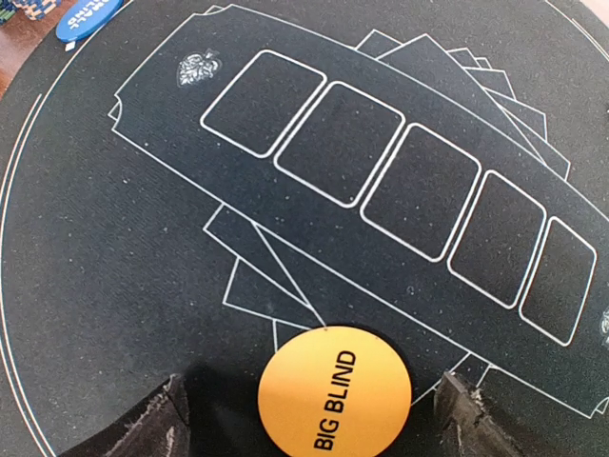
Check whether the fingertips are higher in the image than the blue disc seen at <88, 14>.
No.
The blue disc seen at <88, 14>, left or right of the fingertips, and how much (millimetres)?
137 mm to the left.
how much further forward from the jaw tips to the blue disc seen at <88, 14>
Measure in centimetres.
11.2 cm.
